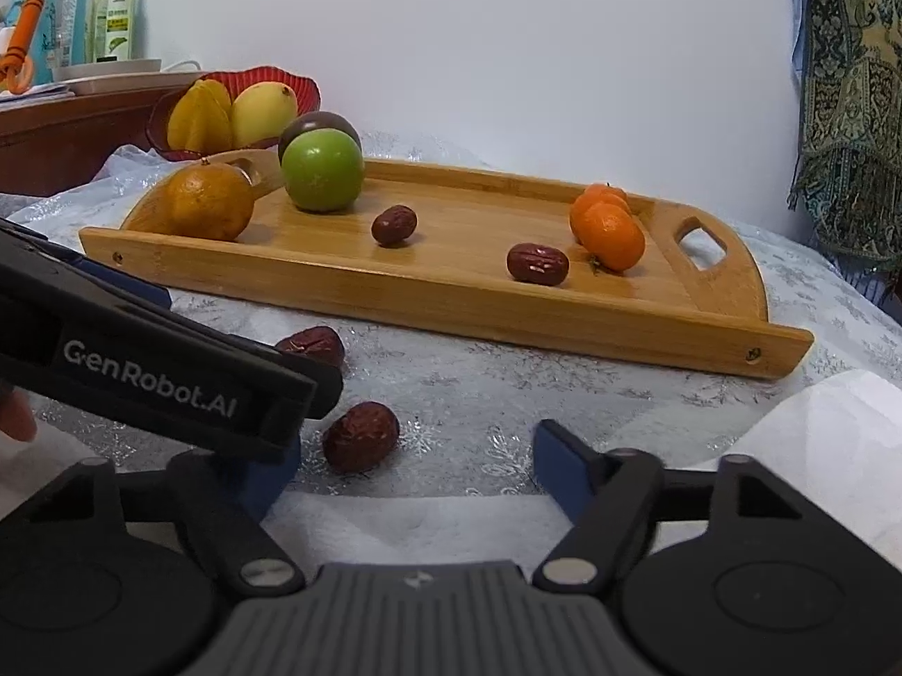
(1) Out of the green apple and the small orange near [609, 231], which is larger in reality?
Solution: the green apple
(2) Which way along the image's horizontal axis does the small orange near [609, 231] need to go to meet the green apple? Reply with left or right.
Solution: left
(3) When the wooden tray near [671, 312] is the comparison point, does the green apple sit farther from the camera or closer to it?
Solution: farther
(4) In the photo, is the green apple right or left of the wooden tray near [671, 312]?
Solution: left
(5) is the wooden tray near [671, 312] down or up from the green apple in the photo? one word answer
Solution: down
